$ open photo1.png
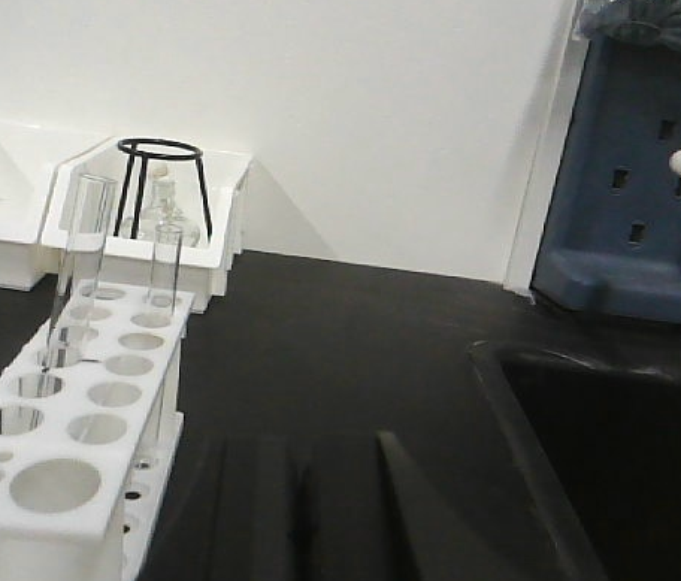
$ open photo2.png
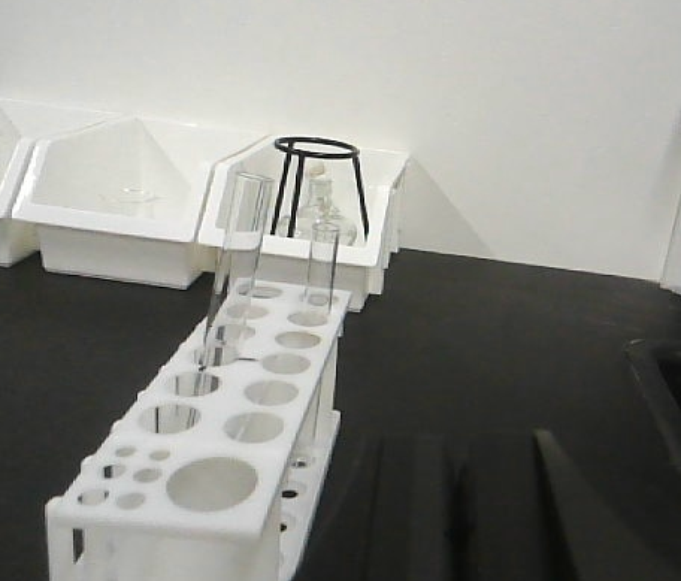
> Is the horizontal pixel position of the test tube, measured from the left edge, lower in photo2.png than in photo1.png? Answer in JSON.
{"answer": "no"}
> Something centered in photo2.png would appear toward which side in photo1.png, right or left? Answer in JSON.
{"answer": "left"}
